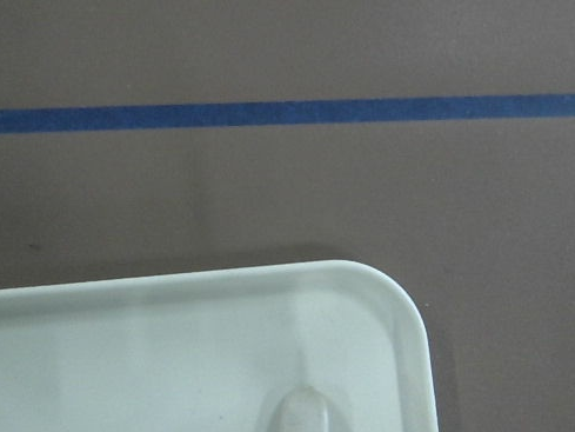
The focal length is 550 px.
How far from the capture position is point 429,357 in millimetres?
216

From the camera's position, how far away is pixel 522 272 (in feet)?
0.735

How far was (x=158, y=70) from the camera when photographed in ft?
0.712

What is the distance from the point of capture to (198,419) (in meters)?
0.204

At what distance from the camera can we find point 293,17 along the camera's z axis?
225 millimetres

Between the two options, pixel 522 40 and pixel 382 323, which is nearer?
pixel 382 323

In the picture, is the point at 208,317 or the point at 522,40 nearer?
the point at 208,317

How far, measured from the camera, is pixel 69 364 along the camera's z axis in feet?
0.659

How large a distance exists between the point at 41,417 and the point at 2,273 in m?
0.055

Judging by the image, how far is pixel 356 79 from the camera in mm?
225

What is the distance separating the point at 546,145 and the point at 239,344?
14.9cm

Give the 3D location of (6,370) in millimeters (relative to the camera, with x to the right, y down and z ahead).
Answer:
(-104, 57, 198)

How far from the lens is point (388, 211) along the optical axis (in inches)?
8.70

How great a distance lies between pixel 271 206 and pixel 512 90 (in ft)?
0.366

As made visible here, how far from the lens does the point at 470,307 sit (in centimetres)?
22.0

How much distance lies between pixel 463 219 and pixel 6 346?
0.183m

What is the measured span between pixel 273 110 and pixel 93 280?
97mm

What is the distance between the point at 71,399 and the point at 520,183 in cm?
19.5

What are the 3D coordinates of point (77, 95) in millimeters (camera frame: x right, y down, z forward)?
(-84, -48, 213)

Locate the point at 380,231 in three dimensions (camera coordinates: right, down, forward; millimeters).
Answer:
(37, 6, 220)
